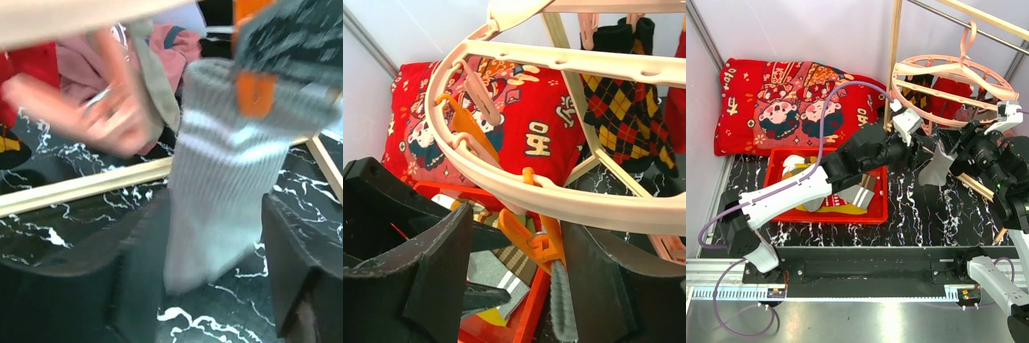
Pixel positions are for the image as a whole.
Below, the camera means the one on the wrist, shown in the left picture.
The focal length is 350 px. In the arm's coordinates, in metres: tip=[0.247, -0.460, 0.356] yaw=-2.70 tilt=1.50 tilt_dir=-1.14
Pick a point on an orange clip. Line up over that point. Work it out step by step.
Orange clip: pixel (253, 94)
Where the gripper would land: (217, 202)
Gap right in the image ≈ 0.008 m
Gap up in the image ≈ 0.029 m
Image right, in the arm's axes = (cos(yaw), sin(yaw)) = (cos(-2.70), sin(-2.70)) = (-0.904, -0.427)
Image up, in the arm's axes = (-sin(yaw), cos(yaw)) = (0.427, -0.904)
Move = gap right · image right + gap up · image up = 0.008 · (-0.904, -0.427) + 0.029 · (0.427, -0.904) = (0.005, -0.030) m
Target = tip + move = (0.247, -0.460) + (0.005, -0.030) = (0.252, -0.490) m
Distance to move = √(0.005² + (-0.030)²) = 0.030 m
Lined up before the move (within 0.02 m)? 0.030 ≥ 0.02, so no
